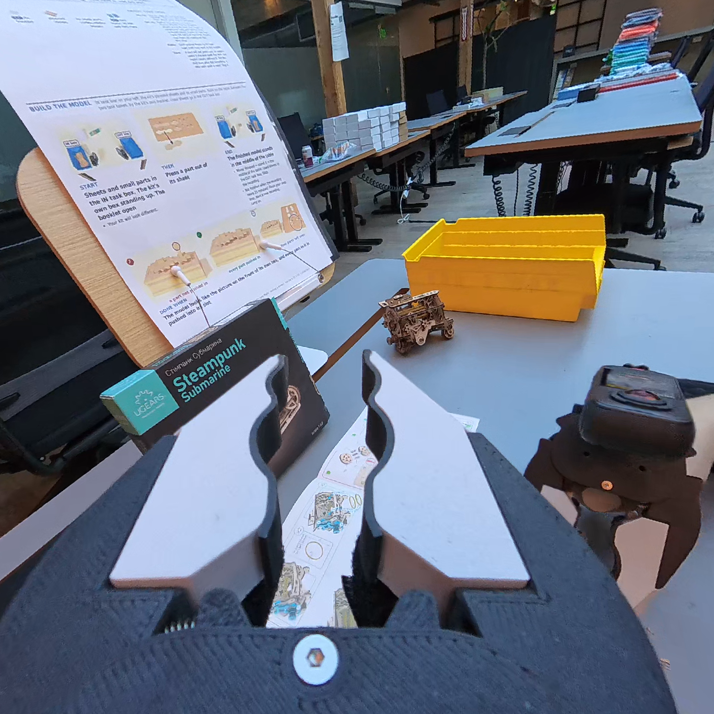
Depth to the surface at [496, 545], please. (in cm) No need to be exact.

7 cm

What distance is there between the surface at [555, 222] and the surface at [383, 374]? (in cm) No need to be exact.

76 cm

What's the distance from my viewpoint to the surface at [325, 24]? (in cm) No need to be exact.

414 cm

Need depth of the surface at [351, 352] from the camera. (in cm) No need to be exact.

64 cm

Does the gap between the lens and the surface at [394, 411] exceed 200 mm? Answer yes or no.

no

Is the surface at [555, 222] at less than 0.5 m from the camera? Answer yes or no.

no

